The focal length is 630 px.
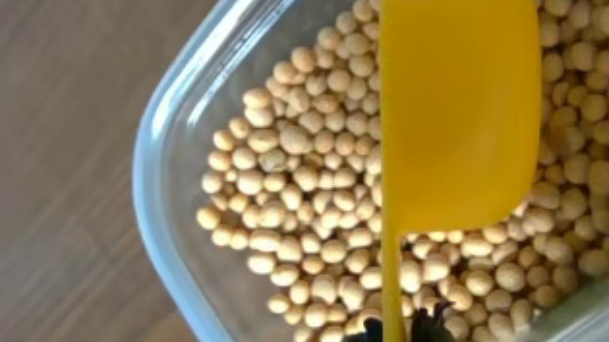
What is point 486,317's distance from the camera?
151 mm

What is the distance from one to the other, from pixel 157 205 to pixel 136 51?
119mm

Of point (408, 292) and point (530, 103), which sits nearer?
point (530, 103)

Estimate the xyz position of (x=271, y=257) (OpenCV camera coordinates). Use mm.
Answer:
(-8, 24, 175)

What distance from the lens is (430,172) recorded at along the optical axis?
11.3 cm

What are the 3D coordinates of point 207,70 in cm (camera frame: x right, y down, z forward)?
(-2.4, -2.6, 16.4)

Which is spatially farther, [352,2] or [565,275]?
[352,2]

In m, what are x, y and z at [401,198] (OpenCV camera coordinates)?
(0.018, 0.005, 0.114)

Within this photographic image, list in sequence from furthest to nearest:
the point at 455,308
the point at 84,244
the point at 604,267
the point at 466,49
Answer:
1. the point at 84,244
2. the point at 455,308
3. the point at 604,267
4. the point at 466,49

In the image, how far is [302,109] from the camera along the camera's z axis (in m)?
0.174

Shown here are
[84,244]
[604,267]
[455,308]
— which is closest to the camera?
[604,267]

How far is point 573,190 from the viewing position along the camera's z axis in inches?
5.58

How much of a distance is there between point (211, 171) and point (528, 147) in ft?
0.306

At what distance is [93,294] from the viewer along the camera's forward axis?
28.8cm

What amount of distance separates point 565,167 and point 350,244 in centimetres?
6.0

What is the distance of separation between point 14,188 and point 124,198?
0.223 ft

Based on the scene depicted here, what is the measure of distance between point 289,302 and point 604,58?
101mm

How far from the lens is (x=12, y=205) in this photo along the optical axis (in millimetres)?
311

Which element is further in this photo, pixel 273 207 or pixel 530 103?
pixel 273 207

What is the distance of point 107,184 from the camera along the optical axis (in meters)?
0.281

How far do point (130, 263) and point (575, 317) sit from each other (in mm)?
197

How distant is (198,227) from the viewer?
17.5 centimetres

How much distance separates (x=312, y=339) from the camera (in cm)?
16.7
